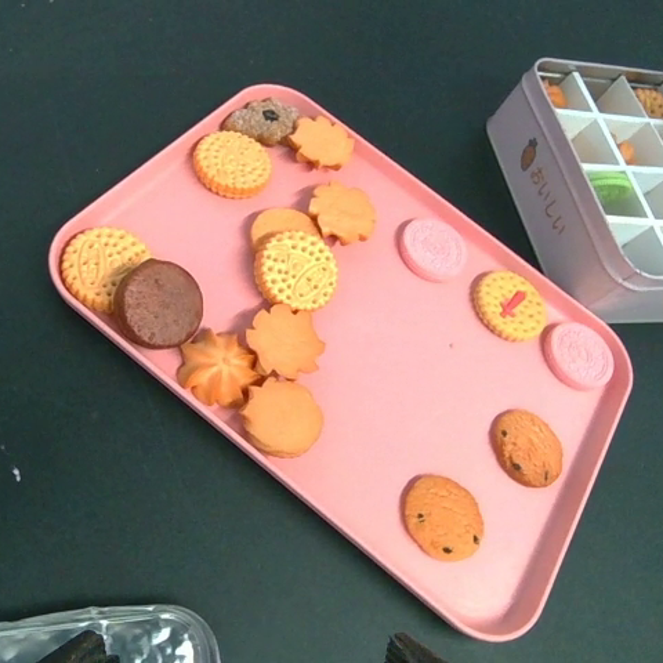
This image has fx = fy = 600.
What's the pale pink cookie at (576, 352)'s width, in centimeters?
4.5
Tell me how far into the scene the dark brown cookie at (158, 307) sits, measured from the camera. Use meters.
0.292
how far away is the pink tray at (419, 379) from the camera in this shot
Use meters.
0.337
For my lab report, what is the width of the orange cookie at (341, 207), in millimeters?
42
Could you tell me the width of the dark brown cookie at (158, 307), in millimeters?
44
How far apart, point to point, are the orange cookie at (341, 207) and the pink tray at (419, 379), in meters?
0.111
